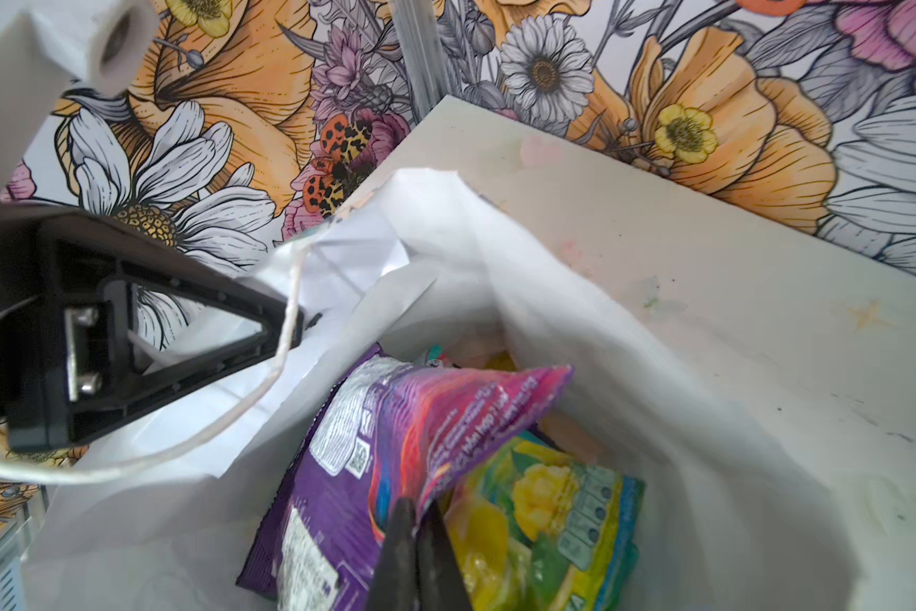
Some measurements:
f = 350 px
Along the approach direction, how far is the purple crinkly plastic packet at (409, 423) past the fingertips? 0.022 m.
